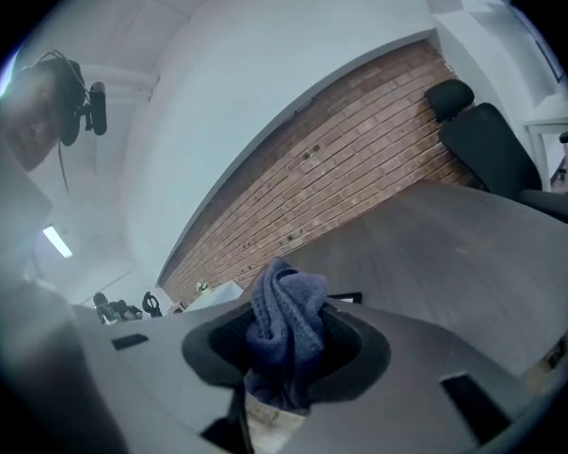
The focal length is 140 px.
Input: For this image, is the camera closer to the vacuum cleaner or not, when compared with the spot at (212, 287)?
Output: not in view
